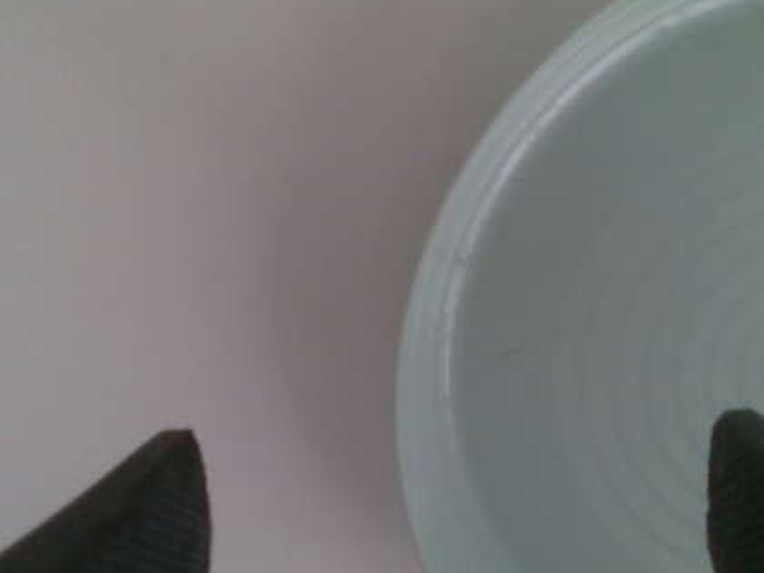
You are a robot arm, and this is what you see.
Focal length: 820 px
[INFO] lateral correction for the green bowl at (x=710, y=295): right
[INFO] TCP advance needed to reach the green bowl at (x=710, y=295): 7.0cm
